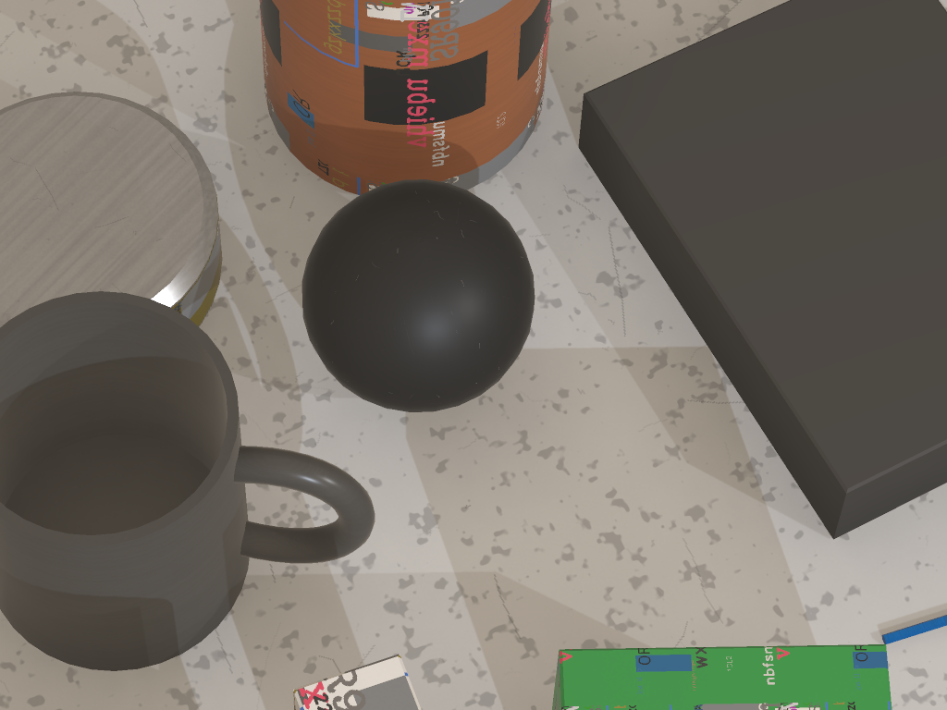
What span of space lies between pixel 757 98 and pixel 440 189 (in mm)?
110

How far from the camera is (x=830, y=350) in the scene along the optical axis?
95.2cm

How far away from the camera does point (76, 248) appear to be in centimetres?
95.9

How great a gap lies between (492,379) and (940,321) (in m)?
0.130

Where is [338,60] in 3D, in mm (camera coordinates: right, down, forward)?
(-38, -83, 941)

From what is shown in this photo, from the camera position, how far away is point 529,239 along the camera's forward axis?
100.4cm

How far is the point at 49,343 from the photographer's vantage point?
909 millimetres

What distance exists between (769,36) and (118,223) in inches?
8.00

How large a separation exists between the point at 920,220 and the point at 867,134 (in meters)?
0.032

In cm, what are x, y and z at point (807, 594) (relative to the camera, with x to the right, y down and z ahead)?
(9.5, 6.8, 95.1)

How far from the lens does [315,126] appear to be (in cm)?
98.1

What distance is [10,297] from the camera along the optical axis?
951 mm

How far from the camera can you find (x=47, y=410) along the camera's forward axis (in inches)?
36.97

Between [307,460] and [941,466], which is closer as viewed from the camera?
[307,460]

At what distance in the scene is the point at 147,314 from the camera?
35.34 inches

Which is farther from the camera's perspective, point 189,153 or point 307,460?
point 189,153

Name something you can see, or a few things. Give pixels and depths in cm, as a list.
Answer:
- mug (125,459): 96.2 cm
